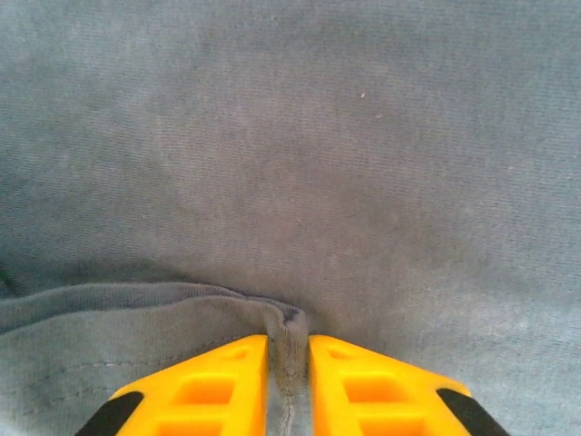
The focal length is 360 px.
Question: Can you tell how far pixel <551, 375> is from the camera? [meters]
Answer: Roughly 0.083 m.

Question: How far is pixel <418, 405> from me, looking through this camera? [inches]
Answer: Roughly 2.3 in.

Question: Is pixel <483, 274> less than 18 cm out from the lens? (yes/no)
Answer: Yes.

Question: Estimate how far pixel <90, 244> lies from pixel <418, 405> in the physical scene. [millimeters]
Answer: Roughly 85 mm.

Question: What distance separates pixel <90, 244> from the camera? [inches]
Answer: Roughly 3.7 in.

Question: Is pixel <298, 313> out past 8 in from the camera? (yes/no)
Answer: No.

